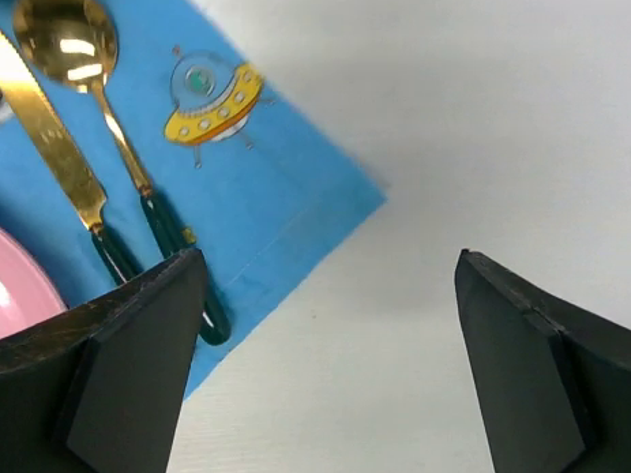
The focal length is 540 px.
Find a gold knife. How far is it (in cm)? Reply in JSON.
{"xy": [3, 63], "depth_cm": 23.5}
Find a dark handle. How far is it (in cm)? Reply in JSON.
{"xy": [171, 236], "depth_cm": 26.1}
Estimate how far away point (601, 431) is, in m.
0.068
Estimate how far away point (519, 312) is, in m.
0.096
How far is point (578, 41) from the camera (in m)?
0.278
